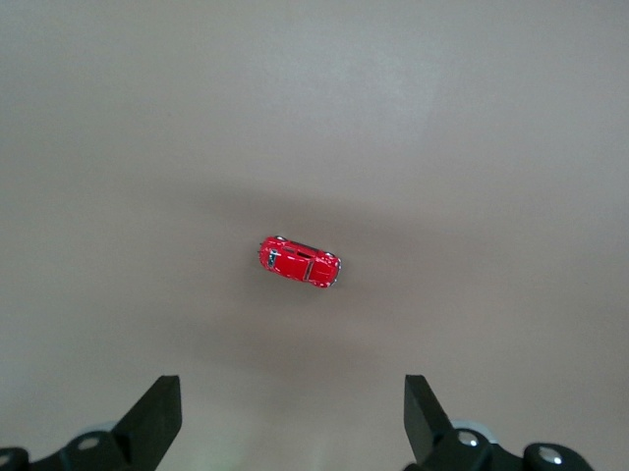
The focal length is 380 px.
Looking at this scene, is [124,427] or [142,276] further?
[142,276]

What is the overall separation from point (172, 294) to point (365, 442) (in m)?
0.336

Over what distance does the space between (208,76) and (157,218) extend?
0.595 feet

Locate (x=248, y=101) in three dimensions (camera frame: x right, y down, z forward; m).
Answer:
(-0.078, -0.156, 0.429)

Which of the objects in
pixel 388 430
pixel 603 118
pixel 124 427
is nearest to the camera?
pixel 124 427

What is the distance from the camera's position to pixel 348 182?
45.0 cm

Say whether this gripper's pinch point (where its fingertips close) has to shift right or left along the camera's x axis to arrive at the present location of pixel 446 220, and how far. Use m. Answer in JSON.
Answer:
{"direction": "right", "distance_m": 0.165}

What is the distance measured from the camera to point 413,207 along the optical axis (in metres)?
0.454

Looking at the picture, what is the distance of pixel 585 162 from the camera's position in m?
0.423

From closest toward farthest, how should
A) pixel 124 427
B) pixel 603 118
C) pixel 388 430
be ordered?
pixel 124 427 → pixel 603 118 → pixel 388 430

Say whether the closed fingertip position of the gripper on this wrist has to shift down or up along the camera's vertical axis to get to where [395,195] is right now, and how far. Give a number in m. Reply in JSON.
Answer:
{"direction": "up", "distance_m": 0.114}

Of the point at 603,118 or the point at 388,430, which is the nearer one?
the point at 603,118

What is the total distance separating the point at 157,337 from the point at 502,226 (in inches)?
18.29

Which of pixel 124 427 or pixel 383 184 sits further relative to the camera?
pixel 383 184

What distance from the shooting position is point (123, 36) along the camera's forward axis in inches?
16.56

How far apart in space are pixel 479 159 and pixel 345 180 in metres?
0.154

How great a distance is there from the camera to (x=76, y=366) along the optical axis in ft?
1.737

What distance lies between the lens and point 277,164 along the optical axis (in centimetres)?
44.8

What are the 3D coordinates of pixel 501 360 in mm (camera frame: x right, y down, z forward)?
(237, 156, 487)

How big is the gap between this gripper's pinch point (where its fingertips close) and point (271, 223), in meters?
0.317

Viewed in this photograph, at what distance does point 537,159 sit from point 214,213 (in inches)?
14.99

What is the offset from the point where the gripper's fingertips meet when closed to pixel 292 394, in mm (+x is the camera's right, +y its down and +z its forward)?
(-25, 153, 361)

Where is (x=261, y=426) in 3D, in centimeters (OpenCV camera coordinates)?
(-7.9, 26.6, 53.8)

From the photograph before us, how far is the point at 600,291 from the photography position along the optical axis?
18.08 inches

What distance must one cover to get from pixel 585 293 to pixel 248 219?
16.63 inches

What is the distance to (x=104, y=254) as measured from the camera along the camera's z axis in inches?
19.20

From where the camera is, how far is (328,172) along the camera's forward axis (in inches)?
17.65
